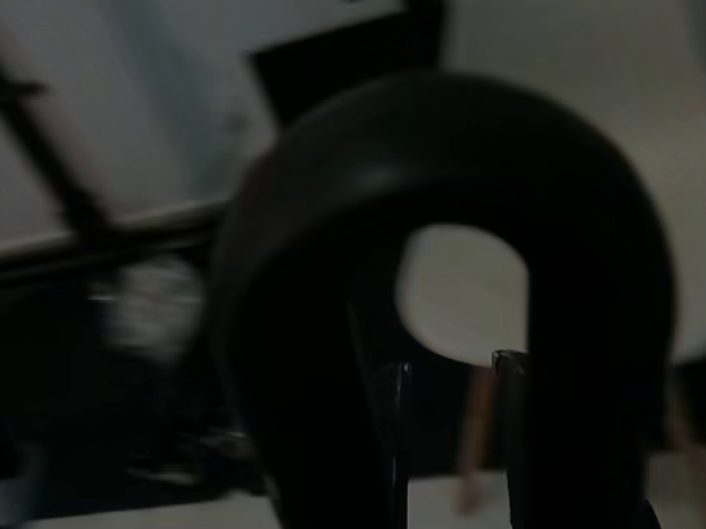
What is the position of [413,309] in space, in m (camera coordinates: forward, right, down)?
(0.717, 0.070, 0.051)

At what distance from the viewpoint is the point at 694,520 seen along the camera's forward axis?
2.759 feet

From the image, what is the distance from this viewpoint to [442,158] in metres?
0.052

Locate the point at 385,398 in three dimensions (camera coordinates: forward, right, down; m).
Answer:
(0.103, 0.005, 0.022)

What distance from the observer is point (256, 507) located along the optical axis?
3.523ft

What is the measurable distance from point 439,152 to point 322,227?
0.012m

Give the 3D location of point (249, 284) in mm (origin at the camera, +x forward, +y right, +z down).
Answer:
(54, -9, 2)

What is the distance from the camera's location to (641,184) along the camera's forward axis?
2.24 inches

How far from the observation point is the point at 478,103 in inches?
2.19

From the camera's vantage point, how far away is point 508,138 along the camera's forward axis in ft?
0.172

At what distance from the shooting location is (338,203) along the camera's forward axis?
0.052 metres

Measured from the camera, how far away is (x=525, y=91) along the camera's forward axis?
0.206ft

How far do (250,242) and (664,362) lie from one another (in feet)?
0.129

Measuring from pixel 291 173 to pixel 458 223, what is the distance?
0.016 meters

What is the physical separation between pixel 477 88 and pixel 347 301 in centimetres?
2.3

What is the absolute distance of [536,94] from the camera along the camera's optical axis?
6.4cm
